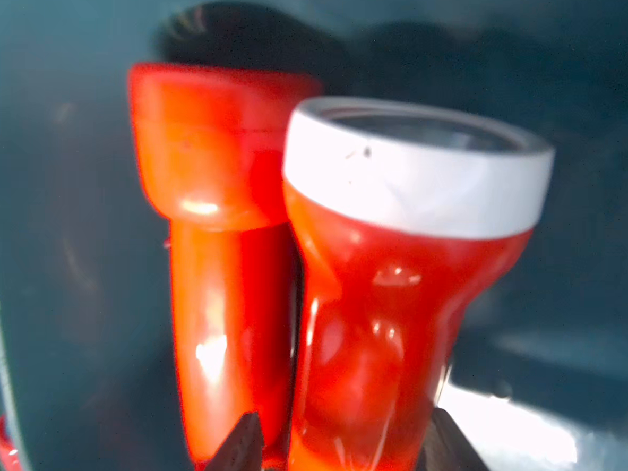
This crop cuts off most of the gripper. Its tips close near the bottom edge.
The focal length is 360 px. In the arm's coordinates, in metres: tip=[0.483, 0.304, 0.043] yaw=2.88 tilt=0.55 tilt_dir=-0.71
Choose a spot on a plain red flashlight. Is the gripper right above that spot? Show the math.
Plain red flashlight: pixel (221, 209)
Where the gripper would land: (349, 448)
Error right in the picture ≈ -0.021 m
Error up in the picture ≈ 0.061 m
Picture right, in the arm's axes = (cos(yaw), sin(yaw)) = (cos(2.88), sin(2.88)) = (-0.966, 0.259)
Picture up, in the arm's axes = (-sin(yaw), cos(yaw)) = (-0.259, -0.966)
Move = error right × picture right + error up × picture up = -0.021 × (-0.966, 0.259) + 0.061 × (-0.259, -0.966) = (0.004, -0.064) m
Target = tip + move = (0.483, 0.304) + (0.004, -0.064) = (0.487, 0.240) m
Distance to move = √(0.004² + (-0.064)²) = 0.064 m
Lined up (within 0.02 m)? 0.064 ≥ 0.02, so no
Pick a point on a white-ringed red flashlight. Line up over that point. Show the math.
White-ringed red flashlight: pixel (374, 319)
Where the gripper would land: (349, 448)
Error right in the picture ≈ 0.011 m
Error up in the picture ≈ 0.042 m
Picture right, in the arm's axes = (cos(yaw), sin(yaw)) = (cos(2.88), sin(2.88)) = (-0.966, 0.259)
Picture up, in the arm's axes = (-sin(yaw), cos(yaw)) = (-0.259, -0.966)
Move = error right × picture right + error up × picture up = 0.011 × (-0.966, 0.259) + 0.042 × (-0.259, -0.966) = (-0.022, -0.038) m
Target = tip + move = (0.483, 0.304) + (-0.022, -0.038) = (0.461, 0.266) m
Distance to move = √((-0.022)² + (-0.038)²) = 0.044 m
Lined up already (within 0.02 m)? 0.044 ≥ 0.02, so no
